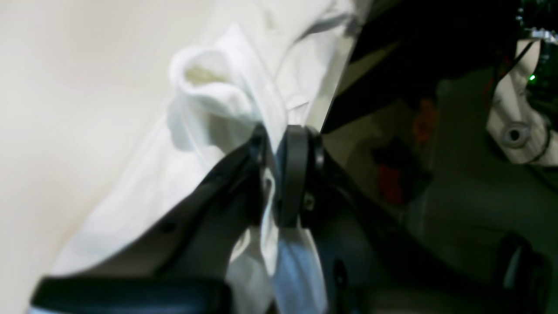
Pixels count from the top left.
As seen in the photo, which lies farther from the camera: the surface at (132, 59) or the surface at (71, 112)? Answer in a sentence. Between the surface at (71, 112) and the surface at (132, 59), the one that lies farther from the camera is the surface at (132, 59).
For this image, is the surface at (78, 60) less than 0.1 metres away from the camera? no
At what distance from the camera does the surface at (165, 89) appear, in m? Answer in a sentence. The surface at (165, 89) sits 0.194 metres from the camera.
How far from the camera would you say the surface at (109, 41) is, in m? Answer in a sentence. From the lens, the surface at (109, 41) is about 0.177 metres away.
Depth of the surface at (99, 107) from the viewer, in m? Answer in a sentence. Seen from the camera, the surface at (99, 107) lies at a depth of 0.169 metres.
